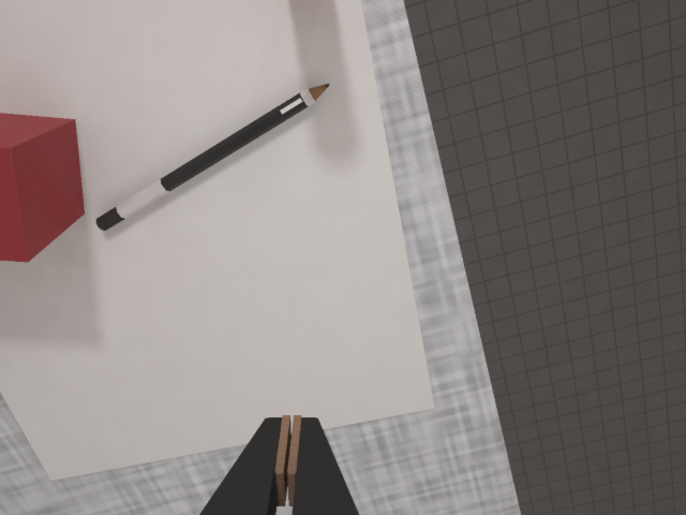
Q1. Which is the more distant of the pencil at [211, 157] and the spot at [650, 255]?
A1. spot at [650, 255]

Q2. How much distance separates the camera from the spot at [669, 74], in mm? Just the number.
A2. 1151

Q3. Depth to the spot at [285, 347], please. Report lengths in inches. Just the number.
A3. 12.4

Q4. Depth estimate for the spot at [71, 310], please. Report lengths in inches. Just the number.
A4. 11.9

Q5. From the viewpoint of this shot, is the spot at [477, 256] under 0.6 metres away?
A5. no

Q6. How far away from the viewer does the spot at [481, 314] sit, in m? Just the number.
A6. 1.369

